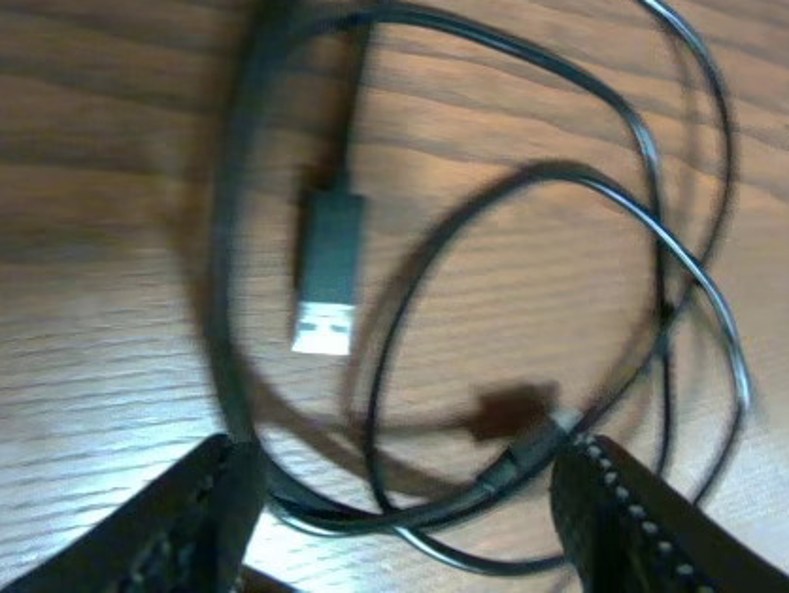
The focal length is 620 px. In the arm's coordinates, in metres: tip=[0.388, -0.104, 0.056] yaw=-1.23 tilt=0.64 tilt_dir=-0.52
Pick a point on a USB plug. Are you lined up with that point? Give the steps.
USB plug: at (329, 244)
Spot straight below the gripper: (278, 377)
Error right in the picture ≈ 0.012 m
Error up in the picture ≈ 0.033 m
Picture right, in the arm's axes = (cos(yaw), sin(yaw)) = (cos(-1.23), sin(-1.23)) = (0.334, -0.942)
Picture up, in the arm's axes = (-sin(yaw), cos(yaw)) = (0.942, 0.334)
Move = error right × picture right + error up × picture up = 0.012 × (0.334, -0.942) + 0.033 × (0.942, 0.334) = (0.035, 0.000) m
Target = tip + move = (0.388, -0.104) + (0.035, 0.000) = (0.423, -0.104) m
Length of the move = √(0.035² + 0.000²) = 0.035 m
Lined up (within 0.02 m)? 0.035 ≥ 0.02, so no
